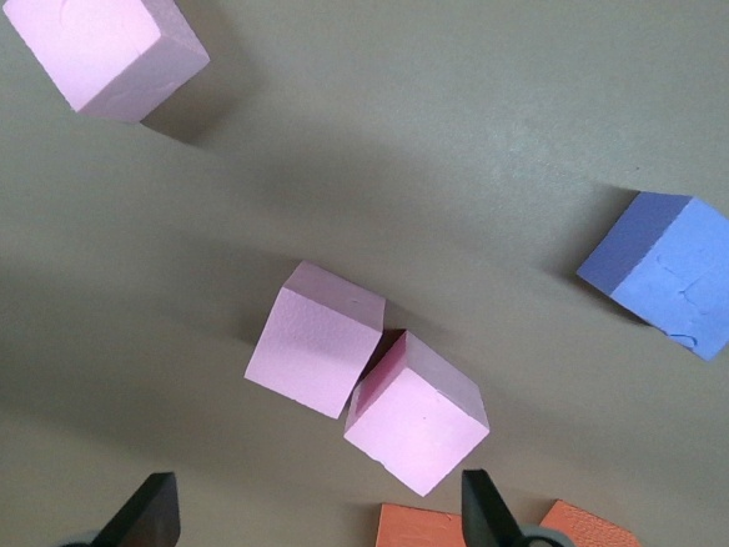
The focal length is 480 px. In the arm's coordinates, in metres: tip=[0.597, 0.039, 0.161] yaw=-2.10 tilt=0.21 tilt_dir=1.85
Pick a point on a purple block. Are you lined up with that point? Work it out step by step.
Purple block: at (670, 272)
Going straight down, the gripper lands at: (358, 361)
Offset right in the image ~ 0.154 m
Offset up in the image ~ 0.050 m
Image right, in the arm's axes = (cos(yaw), sin(yaw)) = (cos(-2.10), sin(-2.10)) = (-0.505, -0.863)
Image up, in the arm's axes = (-sin(yaw), cos(yaw)) = (0.863, -0.505)
Move = offset right * image right + offset up * image up = 0.154 * (-0.505, -0.863) + 0.050 * (0.863, -0.505) = (-0.035, -0.158) m
Goal = tip + move = (0.597, 0.039) + (-0.035, -0.158) = (0.562, -0.119) m
Length of the move = sqrt((-0.035)**2 + (-0.158)**2) = 0.162 m
Lined up (within 0.02 m)? 0.162 >= 0.02, so no
